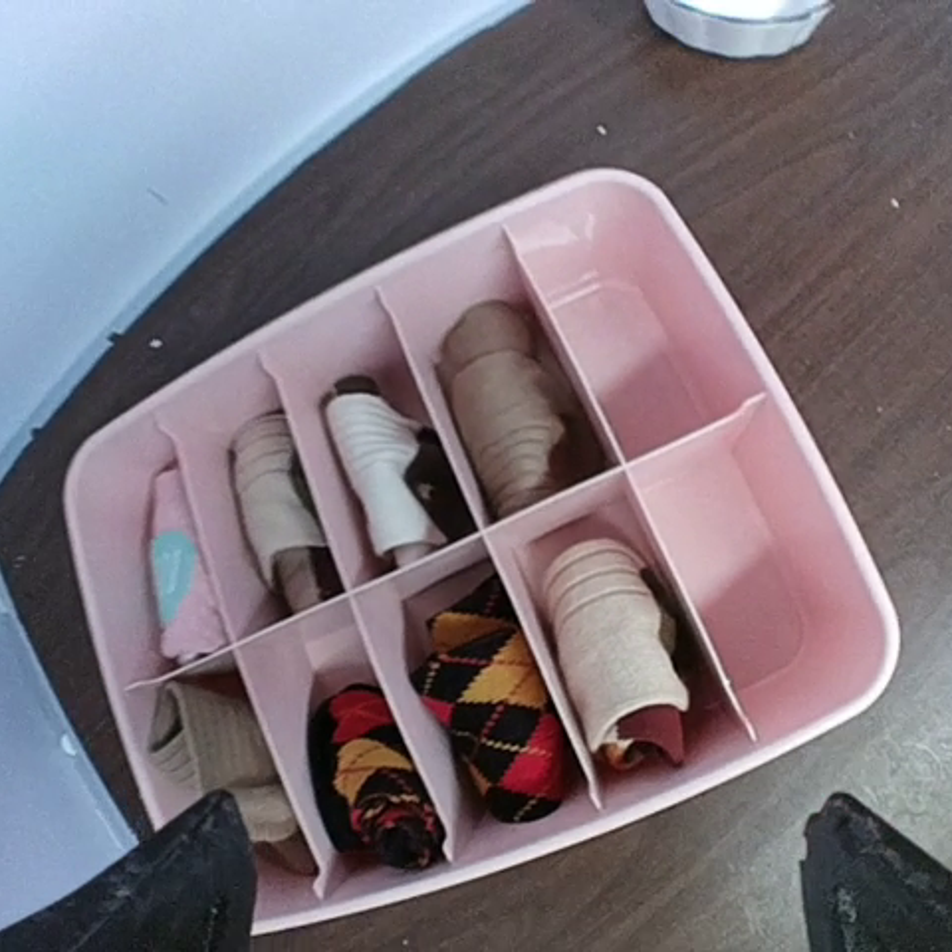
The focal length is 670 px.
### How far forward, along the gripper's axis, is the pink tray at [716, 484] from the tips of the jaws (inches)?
roughly 8.5 inches

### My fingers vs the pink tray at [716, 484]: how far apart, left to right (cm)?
right 8.8 centimetres

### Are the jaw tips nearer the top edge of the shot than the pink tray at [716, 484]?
no

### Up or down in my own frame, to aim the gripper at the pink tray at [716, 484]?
down

